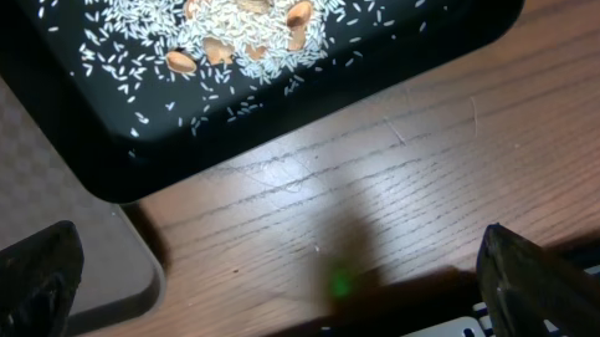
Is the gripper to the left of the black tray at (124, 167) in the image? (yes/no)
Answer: No
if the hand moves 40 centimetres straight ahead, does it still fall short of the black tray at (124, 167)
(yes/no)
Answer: No
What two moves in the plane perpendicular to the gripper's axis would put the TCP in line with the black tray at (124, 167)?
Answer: Left by 10.6 centimetres and down by 8.1 centimetres
